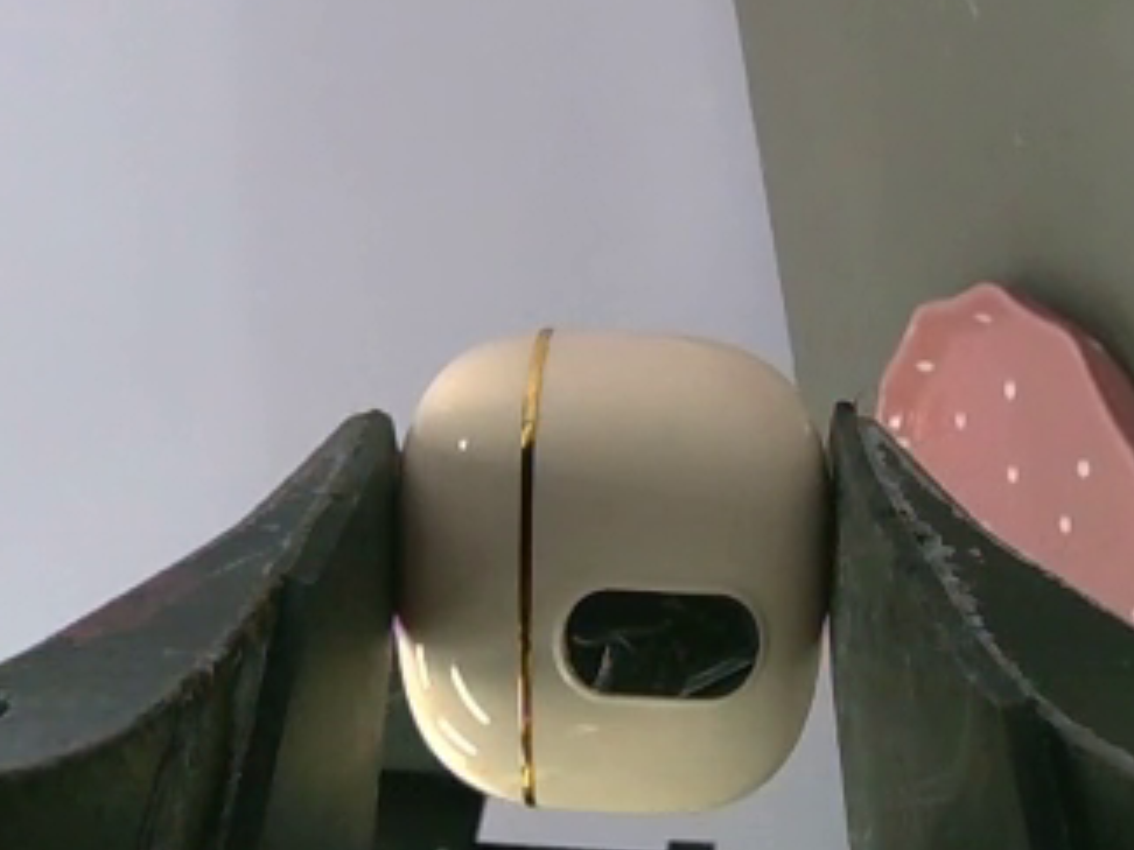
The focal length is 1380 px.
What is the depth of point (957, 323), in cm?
53.6
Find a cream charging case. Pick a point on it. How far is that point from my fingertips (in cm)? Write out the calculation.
Where the fingertips would meet: pixel (626, 449), depth ≈ 14.9 cm
Cream charging case: pixel (617, 498), depth ≈ 13.2 cm
Forward = object depth − fingertip depth = 13.2 − 14.9 = -1.7 cm
Right of the fingertips ≈ 0.0 cm
Down from the fingertips ≈ 0.2 cm
Total distance = √(forward² + right² + down²) = √((-1.7)² + 0.0² + 0.2²) = 1.7 cm
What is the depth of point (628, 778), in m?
0.141
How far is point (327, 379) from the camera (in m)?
0.718
